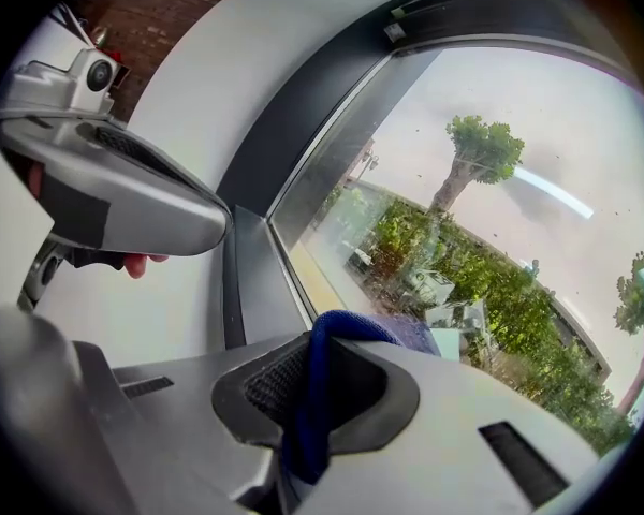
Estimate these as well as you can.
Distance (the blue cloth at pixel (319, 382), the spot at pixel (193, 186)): 13.6 cm
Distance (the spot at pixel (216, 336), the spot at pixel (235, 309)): 4.0 cm
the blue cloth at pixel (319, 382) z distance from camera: 9.3 cm
